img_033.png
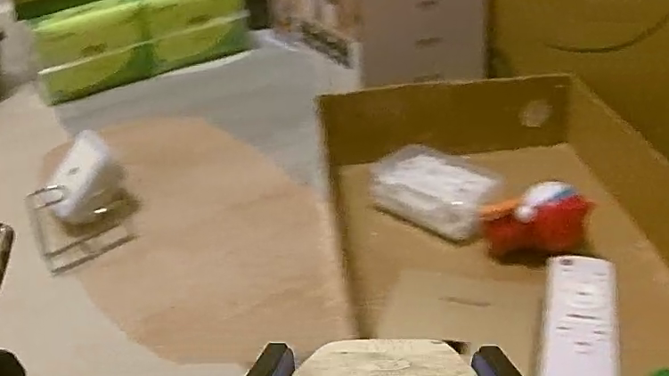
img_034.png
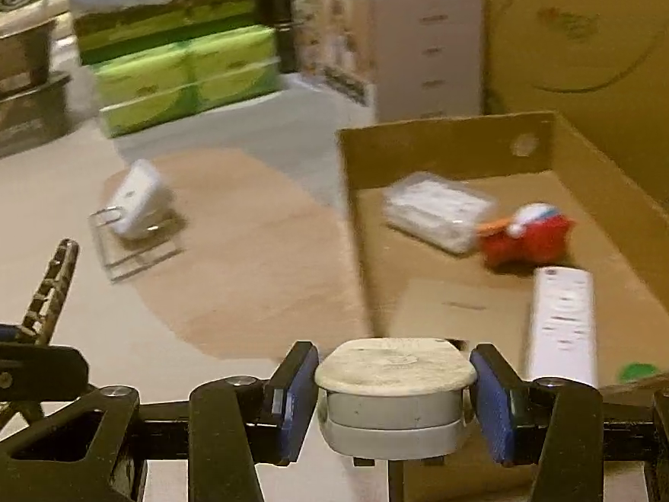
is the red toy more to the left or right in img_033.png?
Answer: Right
